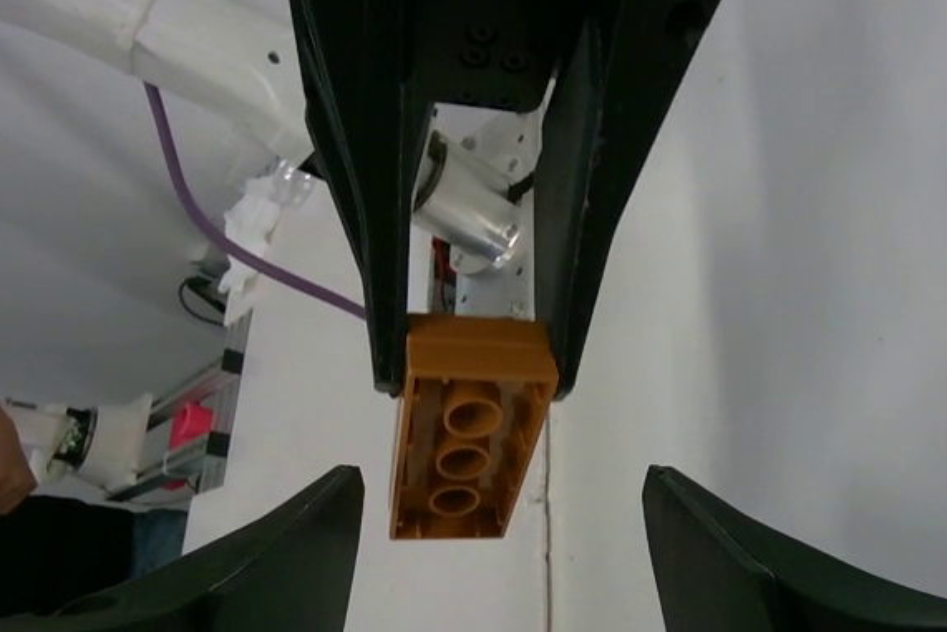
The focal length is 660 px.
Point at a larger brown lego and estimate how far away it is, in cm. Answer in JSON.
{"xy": [481, 375], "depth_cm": 13.5}
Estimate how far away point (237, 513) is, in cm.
72.1
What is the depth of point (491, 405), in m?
0.14
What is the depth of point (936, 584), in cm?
24.7
